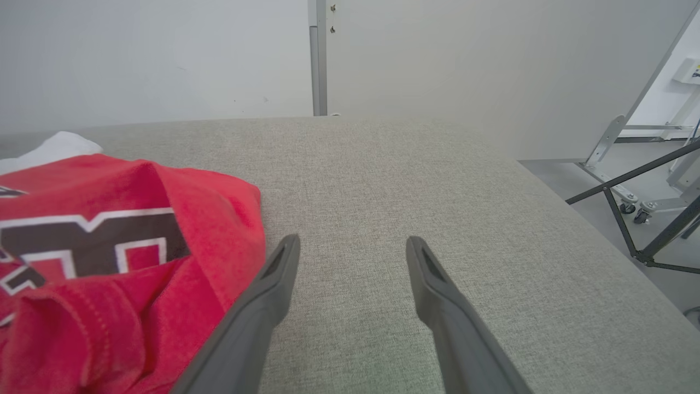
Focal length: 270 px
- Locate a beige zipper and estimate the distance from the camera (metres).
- Not found.
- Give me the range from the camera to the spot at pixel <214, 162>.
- 0.260 metres.
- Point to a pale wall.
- <164, 54>
